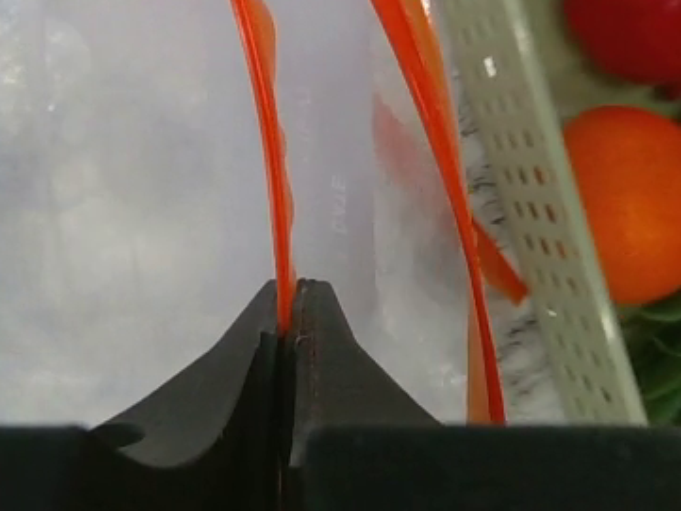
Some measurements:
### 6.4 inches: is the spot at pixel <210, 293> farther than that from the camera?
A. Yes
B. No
A. Yes

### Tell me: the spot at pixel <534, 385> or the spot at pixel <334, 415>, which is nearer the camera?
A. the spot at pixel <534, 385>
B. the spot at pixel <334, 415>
B. the spot at pixel <334, 415>

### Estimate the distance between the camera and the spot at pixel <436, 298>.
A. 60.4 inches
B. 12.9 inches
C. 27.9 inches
B. 12.9 inches

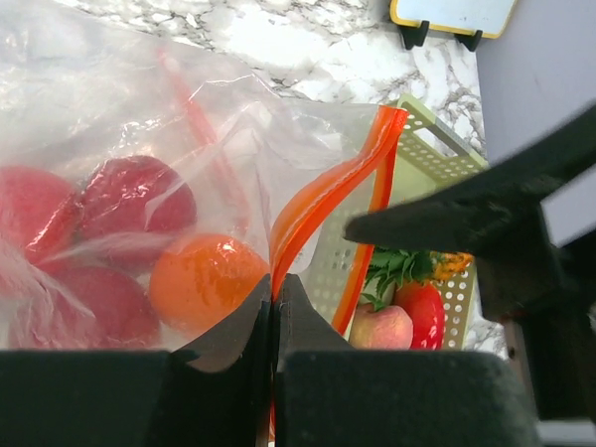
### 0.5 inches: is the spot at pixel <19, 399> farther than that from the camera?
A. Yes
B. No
A. Yes

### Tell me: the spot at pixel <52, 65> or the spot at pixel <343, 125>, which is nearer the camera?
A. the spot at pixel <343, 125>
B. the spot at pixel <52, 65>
B. the spot at pixel <52, 65>

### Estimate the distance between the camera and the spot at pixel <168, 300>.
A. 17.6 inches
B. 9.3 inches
B. 9.3 inches

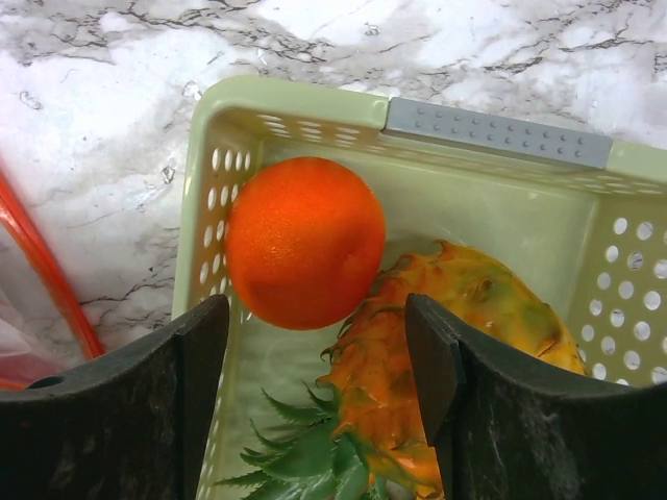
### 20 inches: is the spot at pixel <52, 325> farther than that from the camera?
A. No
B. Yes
A. No

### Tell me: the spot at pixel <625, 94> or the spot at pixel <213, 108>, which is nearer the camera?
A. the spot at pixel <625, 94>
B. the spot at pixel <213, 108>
B. the spot at pixel <213, 108>

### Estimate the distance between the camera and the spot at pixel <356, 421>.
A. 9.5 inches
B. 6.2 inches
B. 6.2 inches

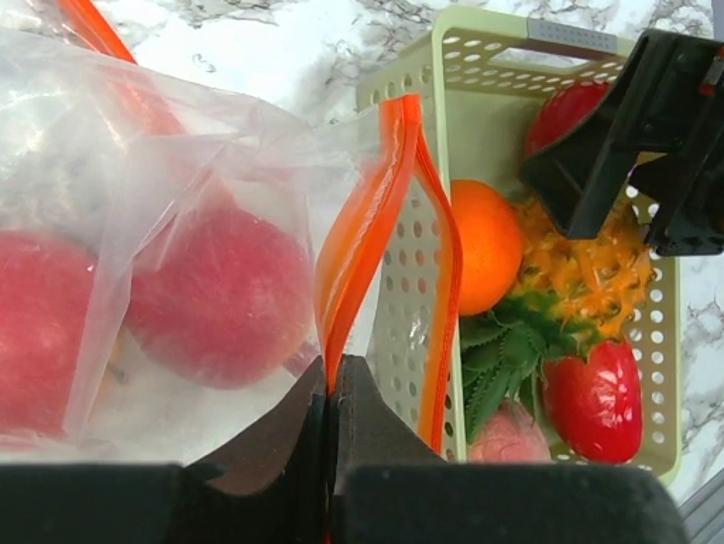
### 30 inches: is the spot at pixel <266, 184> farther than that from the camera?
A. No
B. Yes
A. No

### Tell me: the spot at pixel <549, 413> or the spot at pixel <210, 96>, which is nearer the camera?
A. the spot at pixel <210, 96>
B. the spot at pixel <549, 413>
A. the spot at pixel <210, 96>

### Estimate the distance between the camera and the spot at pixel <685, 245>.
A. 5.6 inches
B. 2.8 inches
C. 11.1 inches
C. 11.1 inches

